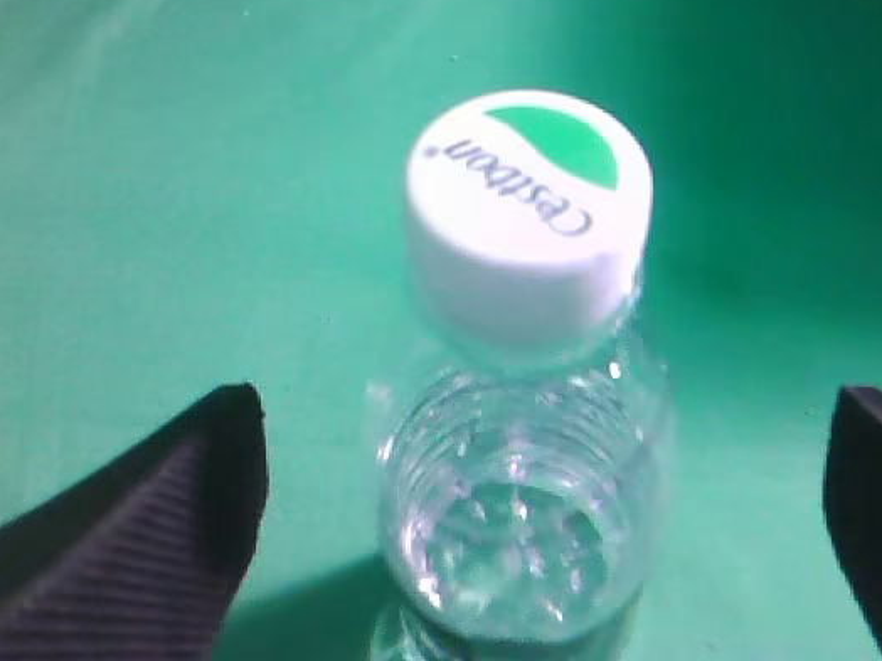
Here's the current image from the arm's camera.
With respect to the camera, is the bottle at (526, 446) moved farther or closer when it's brought to the green cloth at (226, 59)? Answer: Farther.
Is the miss distance between the gripper's straight path and the bottle at (526, 446) at most 2.8cm? Reply YES or NO. Answer: YES.
quick one: does the green cloth at (226, 59) move right or left to get to the bottle at (526, 446)? Answer: Right.
which way does the bottle at (526, 446) move in the image to get to the green cloth at (226, 59), up or down? Answer: Up.
